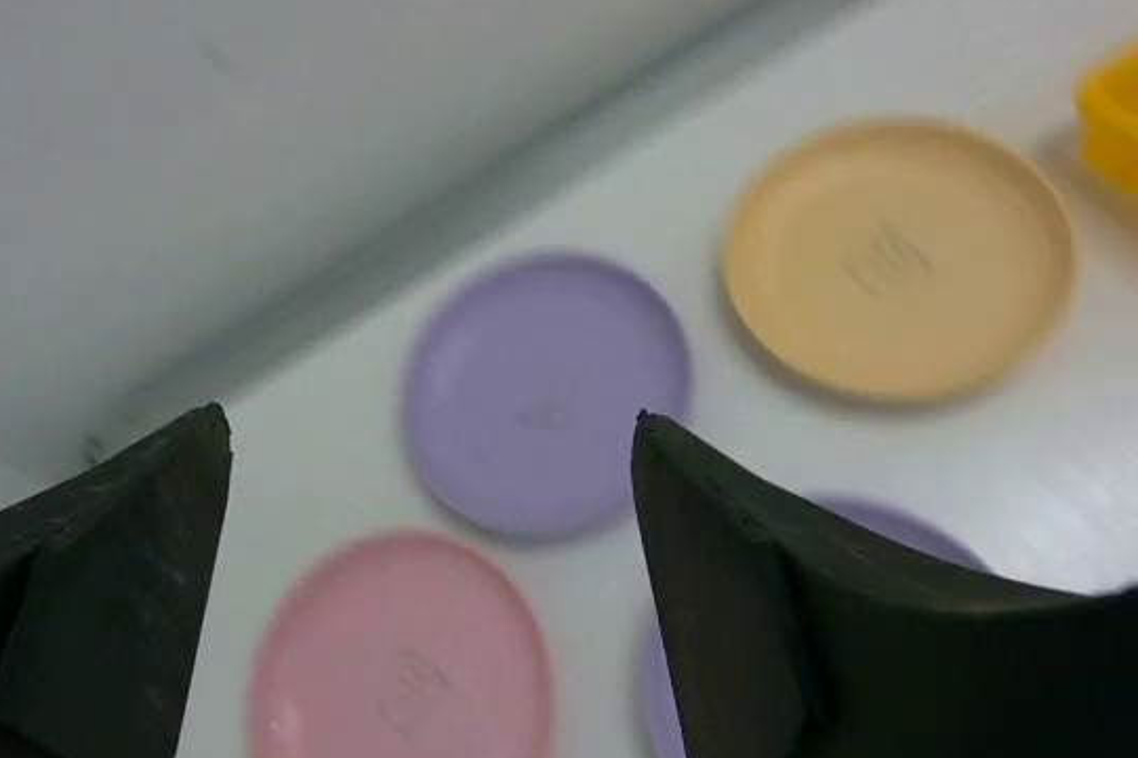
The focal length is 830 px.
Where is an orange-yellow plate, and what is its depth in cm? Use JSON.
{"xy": [901, 255], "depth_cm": 52.9}
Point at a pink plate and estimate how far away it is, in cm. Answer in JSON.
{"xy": [402, 685], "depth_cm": 50.8}
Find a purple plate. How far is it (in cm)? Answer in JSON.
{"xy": [537, 369], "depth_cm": 57.6}
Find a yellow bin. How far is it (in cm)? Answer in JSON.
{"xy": [1103, 91], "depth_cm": 48.2}
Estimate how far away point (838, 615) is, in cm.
7.0
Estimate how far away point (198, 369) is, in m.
0.706
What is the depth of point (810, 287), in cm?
53.9
